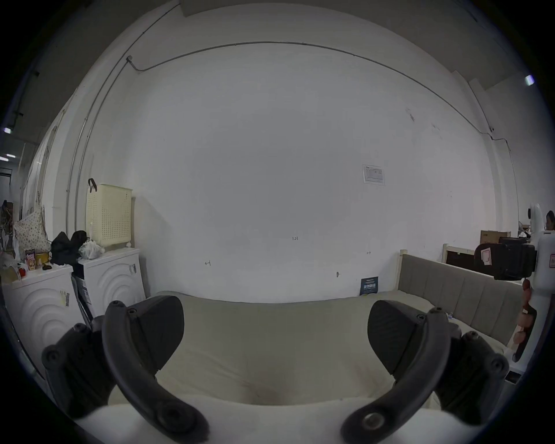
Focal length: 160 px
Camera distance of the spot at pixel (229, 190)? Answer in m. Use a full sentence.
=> The camera sees the spot at pixel (229, 190) at a depth of 1.130 m.
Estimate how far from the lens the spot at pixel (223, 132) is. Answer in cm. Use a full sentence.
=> From where the picture was taken, the spot at pixel (223, 132) is about 113.1 cm away.
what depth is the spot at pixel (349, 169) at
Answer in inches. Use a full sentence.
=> The spot at pixel (349, 169) has a depth from the camera of 45.3 in.
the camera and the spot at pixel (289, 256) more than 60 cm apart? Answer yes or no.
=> Yes.
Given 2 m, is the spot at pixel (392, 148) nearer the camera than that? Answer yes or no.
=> Yes.
